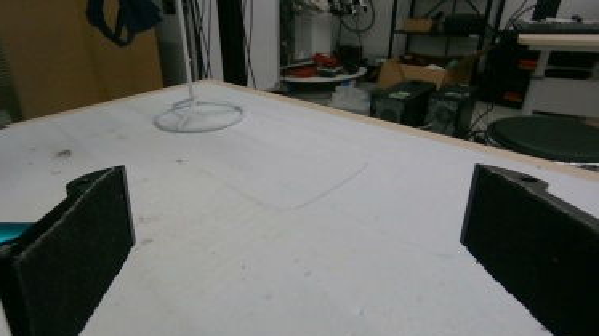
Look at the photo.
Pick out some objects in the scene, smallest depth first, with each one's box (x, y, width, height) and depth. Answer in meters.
1. black stool: [487, 117, 112, 48]; 0.952 m
2. black keyboard: [513, 19, 86, 15]; 1.272 m
3. white desk: [517, 34, 82, 83]; 1.450 m
4. black speaker box: [370, 80, 66, 46]; 1.577 m
5. black speaker box: [424, 85, 53, 54]; 1.606 m
6. cardboard box: [376, 50, 111, 38]; 2.258 m
7. brown cardboard panel: [376, 59, 69, 29]; 2.579 m
8. cardboard box: [402, 18, 35, 14]; 2.974 m

